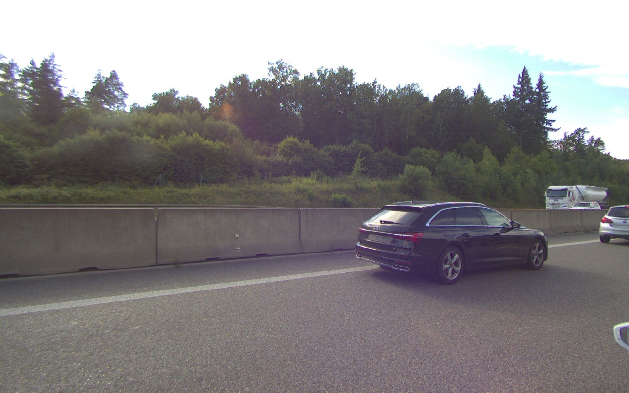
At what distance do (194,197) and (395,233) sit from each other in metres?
24.9

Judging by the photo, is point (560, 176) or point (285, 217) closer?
point (285, 217)

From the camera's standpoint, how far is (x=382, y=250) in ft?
18.8

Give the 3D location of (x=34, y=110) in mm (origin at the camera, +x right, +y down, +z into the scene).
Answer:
(-39910, -11949, 45562)

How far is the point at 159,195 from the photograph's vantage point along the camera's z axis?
86.7 feet

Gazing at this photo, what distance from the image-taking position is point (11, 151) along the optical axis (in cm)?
2715

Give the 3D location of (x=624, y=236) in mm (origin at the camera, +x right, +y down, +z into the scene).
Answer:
(13173, 1559, 13802)

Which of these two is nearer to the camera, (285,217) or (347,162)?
(285,217)

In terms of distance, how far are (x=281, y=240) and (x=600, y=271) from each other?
23.6 feet

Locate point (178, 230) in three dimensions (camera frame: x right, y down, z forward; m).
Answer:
(-3.10, 0.67, 7.19)

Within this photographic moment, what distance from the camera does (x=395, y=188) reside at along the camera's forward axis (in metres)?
43.1

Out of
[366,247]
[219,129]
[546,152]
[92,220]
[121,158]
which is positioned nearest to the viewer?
[366,247]

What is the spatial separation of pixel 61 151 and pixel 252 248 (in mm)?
29538

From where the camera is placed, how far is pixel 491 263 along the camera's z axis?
6.60 meters

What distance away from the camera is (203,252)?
7347mm

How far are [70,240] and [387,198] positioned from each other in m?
36.0

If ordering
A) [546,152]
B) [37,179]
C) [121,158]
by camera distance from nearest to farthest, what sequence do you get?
[37,179] → [121,158] → [546,152]

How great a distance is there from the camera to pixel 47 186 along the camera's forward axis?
909 inches

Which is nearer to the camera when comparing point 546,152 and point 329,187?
point 329,187

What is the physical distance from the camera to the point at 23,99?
5154 cm

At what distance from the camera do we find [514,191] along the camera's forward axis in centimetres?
5512

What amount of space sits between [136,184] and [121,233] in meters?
27.1

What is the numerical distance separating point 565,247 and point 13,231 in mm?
14354
